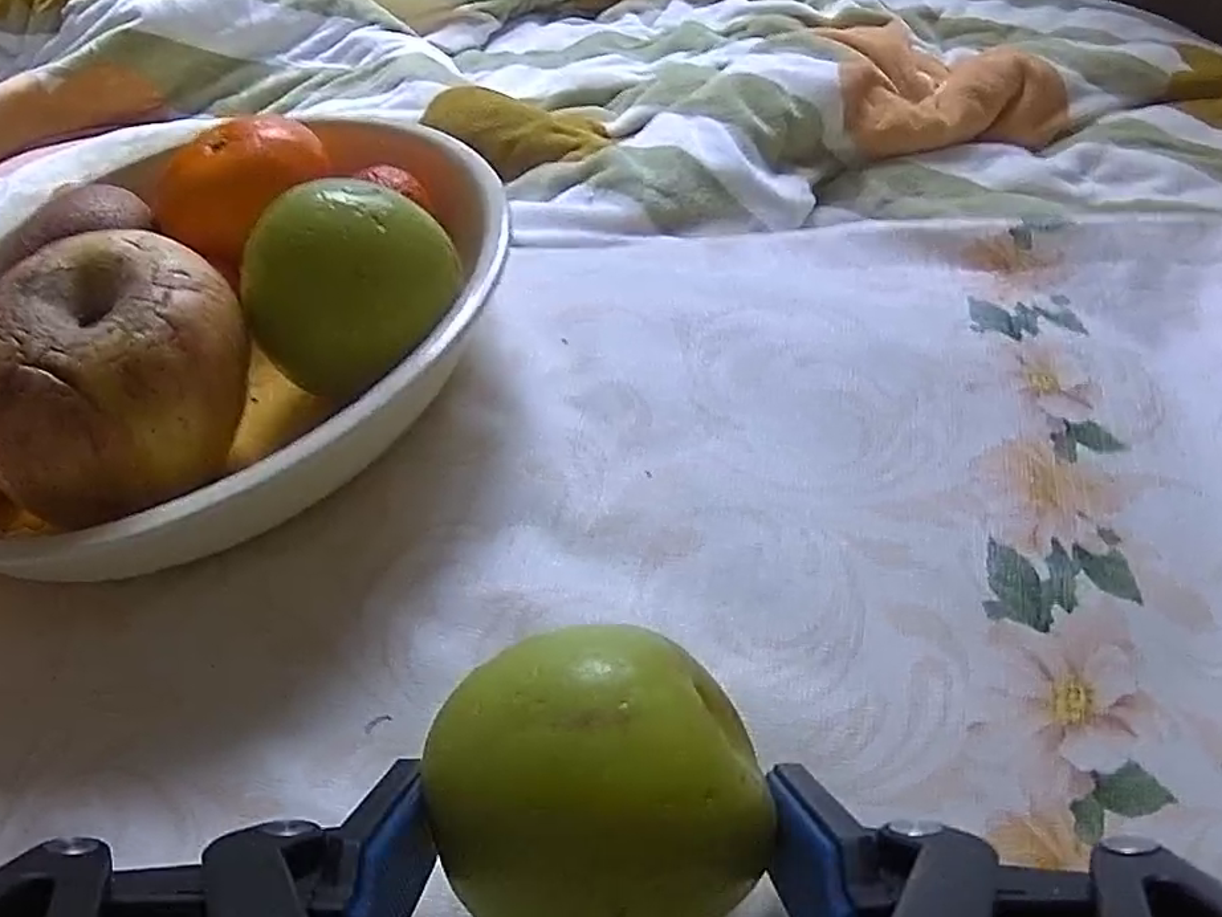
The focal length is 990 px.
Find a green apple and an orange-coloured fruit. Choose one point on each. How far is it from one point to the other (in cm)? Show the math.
Green apple: pixel (597, 801), depth ≈ 11.1 cm
Orange-coloured fruit: pixel (236, 167), depth ≈ 25.7 cm
Difference across the image ≈ 17.2 cm
Depth difference = 25.7 − 11.1 = 14.6 cm
Distance = √(difference across the image² + depth difference²) = √(17.2² + 14.6²) = 22.6 cm
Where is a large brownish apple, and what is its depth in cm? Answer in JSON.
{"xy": [104, 358], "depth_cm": 18.1}
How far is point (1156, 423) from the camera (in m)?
0.222
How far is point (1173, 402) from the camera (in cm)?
22.5
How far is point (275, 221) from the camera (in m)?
0.215
